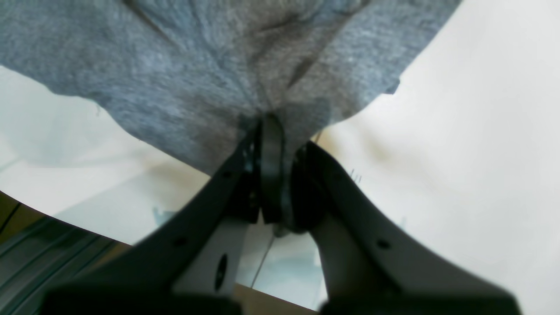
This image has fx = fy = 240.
**I'm wondering how far the t-shirt @ x=183, y=79 is from the point at x=158, y=111.**
about 1 inch

**How much extra distance from the camera does the point at x=154, y=15 have compared with the point at x=204, y=221?**
about 2 inches

**Need depth of the t-shirt @ x=183, y=79 from the camera.**
about 5 inches

